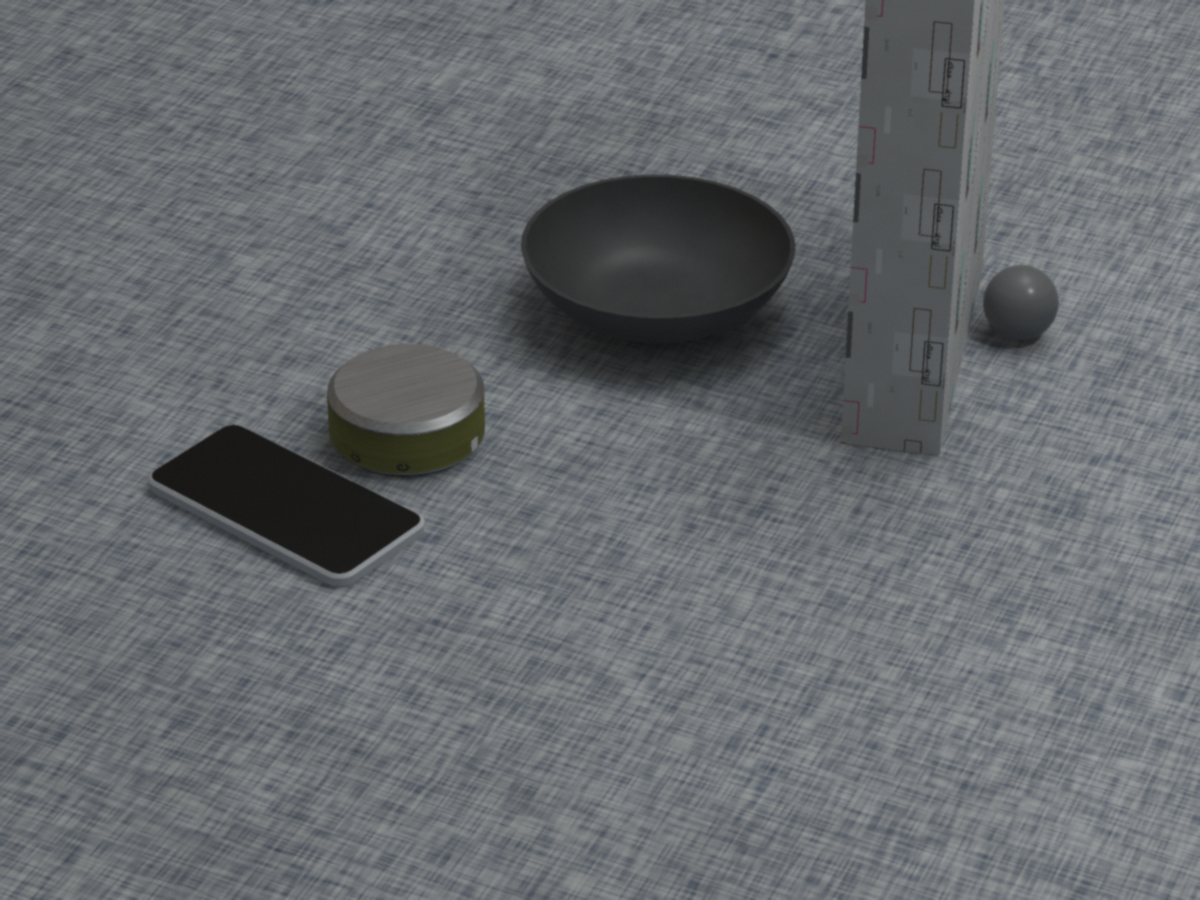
Relative to the camera, point (743, 270) sits at a depth of one hundred ninety-two centimetres.
The camera depth at point (1162, 848) is one hundred fifty-three centimetres.
Looking through the camera, the phone at (287, 505) is about one hundred seventy-three centimetres away.
Between the bowl at (658, 256) and point (763, 404), the distance is sixteen centimetres.
Seen from the camera, the ball at (1020, 302) lies at a depth of one hundred eighty-five centimetres.
Seen from the camera, the can at (406, 410) lies at a depth of one hundred seventy-six centimetres.
In this image, the depth of point (1000, 37) is roughly one hundred eighty-four centimetres.
